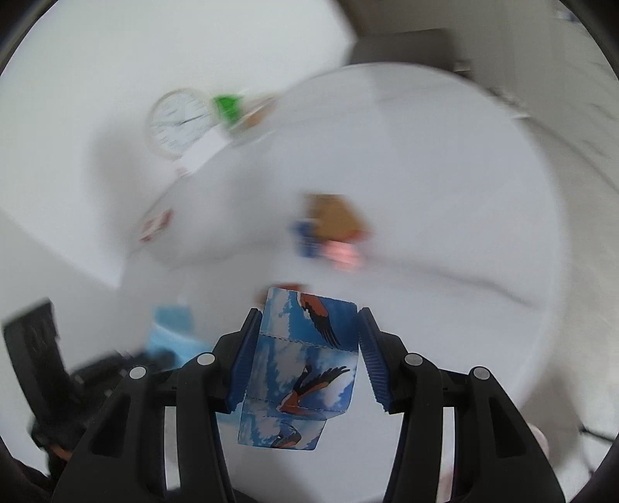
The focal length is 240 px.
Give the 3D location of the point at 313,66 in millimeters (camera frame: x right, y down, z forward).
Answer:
(21, -736, 713)

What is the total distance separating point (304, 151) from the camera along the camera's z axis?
0.490 m

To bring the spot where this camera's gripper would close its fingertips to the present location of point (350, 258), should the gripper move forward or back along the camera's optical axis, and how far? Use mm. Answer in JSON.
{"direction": "forward", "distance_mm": 165}

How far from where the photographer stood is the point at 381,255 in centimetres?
30.4

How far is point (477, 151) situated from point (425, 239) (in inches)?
7.89

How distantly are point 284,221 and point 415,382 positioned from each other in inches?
14.59

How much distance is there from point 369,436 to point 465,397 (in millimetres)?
215

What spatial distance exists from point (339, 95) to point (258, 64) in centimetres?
35.5

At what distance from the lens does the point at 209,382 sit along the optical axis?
67mm

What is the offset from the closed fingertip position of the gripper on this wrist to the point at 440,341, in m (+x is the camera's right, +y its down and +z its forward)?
(0.145, 0.058, 0.093)

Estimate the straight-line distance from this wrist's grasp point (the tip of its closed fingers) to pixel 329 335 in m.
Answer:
0.023

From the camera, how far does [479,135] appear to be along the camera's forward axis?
0.306m

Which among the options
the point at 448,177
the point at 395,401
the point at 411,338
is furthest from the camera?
the point at 448,177

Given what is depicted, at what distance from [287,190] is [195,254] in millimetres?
250

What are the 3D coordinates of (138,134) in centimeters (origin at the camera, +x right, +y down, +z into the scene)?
(-59.7, -42.9, 59.7)

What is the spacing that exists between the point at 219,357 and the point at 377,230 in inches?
11.24

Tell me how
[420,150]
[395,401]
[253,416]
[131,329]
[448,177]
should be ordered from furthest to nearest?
[131,329] → [420,150] → [448,177] → [253,416] → [395,401]

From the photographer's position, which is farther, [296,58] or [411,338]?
[296,58]

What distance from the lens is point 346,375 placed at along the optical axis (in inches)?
4.05

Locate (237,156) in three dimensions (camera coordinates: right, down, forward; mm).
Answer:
(-206, -291, 632)

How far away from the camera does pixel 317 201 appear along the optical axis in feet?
1.083

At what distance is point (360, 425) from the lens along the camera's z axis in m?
0.217

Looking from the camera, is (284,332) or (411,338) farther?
(411,338)

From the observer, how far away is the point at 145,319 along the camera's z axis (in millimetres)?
498

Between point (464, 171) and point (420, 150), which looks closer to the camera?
point (464, 171)

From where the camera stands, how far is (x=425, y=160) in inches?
13.24

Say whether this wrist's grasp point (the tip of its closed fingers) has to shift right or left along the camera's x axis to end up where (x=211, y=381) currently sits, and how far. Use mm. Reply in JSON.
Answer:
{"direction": "left", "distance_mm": 34}
